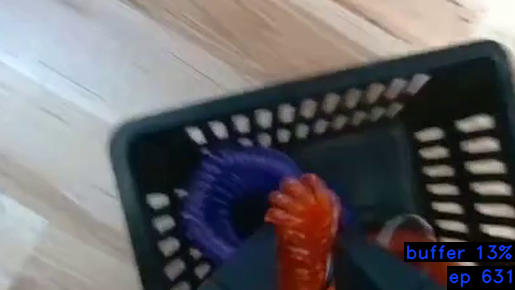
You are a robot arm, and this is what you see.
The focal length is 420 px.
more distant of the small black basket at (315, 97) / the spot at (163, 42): The spot at (163, 42)
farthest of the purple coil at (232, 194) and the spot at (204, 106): The purple coil at (232, 194)
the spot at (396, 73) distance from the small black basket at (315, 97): 2.3 cm
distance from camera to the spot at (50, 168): 16.4 cm
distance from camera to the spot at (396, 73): 11.4 cm
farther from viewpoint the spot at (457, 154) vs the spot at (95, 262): The spot at (95, 262)
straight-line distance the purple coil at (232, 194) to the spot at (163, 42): 6.9 cm
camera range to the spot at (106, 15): 16.9 cm
